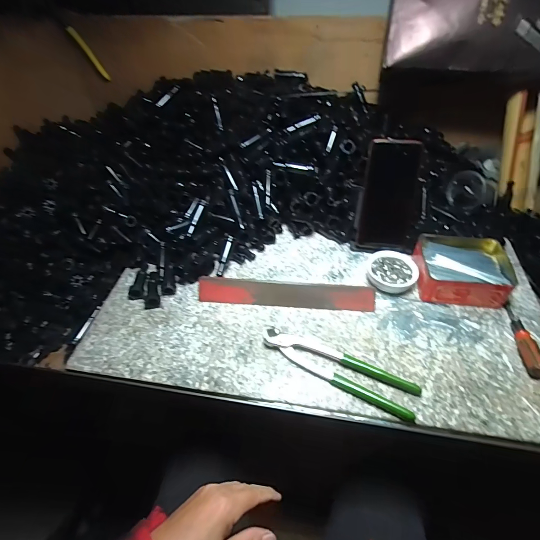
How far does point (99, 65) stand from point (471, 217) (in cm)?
83.5

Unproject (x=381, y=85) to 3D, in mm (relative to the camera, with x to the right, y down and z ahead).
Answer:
(226, -372, 688)

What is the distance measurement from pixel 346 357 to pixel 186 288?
267 millimetres

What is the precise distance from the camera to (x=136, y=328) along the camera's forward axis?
490 millimetres

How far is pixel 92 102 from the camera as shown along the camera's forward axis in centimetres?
80.6

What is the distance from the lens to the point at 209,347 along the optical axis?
46.6cm

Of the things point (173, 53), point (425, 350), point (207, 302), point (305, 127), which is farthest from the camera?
point (173, 53)

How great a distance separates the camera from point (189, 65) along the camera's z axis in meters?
0.738

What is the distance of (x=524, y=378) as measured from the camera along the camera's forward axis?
1.396ft

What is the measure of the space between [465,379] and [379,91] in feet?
1.847

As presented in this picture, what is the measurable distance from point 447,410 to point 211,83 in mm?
702

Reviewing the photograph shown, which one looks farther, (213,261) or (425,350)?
(213,261)

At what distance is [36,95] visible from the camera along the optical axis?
672 millimetres

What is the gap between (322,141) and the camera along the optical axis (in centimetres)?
60.3

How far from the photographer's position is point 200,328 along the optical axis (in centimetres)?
48.9

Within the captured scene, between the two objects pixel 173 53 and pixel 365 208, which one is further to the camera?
pixel 173 53

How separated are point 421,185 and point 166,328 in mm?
488

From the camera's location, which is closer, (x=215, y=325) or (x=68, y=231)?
(x=215, y=325)

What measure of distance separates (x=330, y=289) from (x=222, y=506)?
0.983 feet

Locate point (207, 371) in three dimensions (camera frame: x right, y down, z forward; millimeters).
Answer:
(-80, 130, 440)

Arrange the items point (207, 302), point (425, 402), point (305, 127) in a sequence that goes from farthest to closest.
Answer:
point (305, 127), point (207, 302), point (425, 402)

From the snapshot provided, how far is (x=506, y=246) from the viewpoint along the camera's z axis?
1.926ft

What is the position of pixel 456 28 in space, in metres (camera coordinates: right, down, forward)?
(0.285, -0.370, 0.523)
